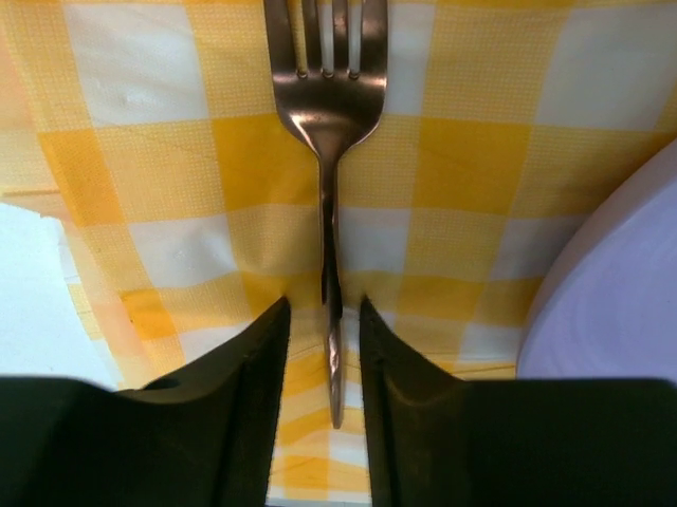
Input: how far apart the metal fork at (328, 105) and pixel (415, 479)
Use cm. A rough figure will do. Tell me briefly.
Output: Approximately 8 centimetres.
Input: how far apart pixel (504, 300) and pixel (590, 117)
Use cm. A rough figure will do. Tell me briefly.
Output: Approximately 6 centimetres.
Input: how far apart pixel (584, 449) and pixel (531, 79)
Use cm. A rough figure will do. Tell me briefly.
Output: Approximately 8 centimetres.
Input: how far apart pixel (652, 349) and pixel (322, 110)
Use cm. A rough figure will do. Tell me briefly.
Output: Approximately 14 centimetres.
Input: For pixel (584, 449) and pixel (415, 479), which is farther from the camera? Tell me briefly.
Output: Pixel (415, 479) is further away.
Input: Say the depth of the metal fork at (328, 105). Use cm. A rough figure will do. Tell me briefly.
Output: Its depth is about 10 centimetres.
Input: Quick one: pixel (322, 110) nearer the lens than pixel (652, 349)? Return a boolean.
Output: True
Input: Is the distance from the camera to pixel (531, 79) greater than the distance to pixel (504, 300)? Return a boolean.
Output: False
